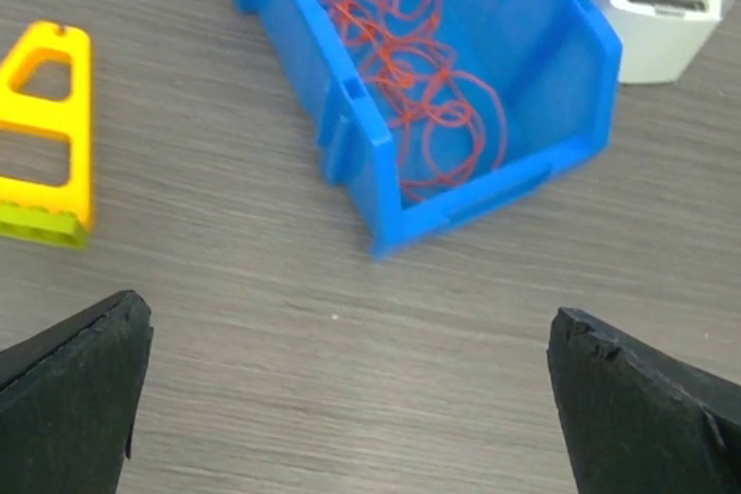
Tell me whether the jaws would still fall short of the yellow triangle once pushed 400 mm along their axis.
No.

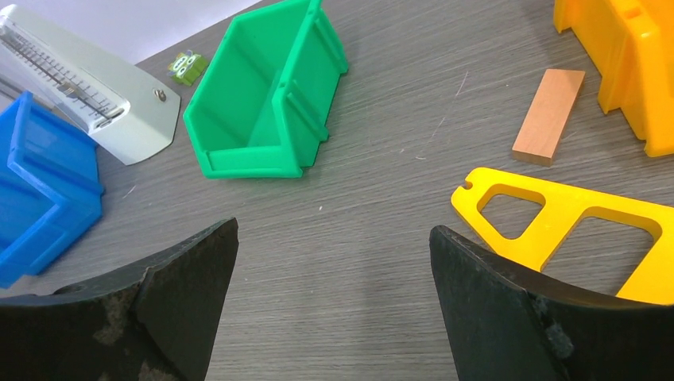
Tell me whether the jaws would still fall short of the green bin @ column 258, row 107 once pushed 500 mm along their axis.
No.

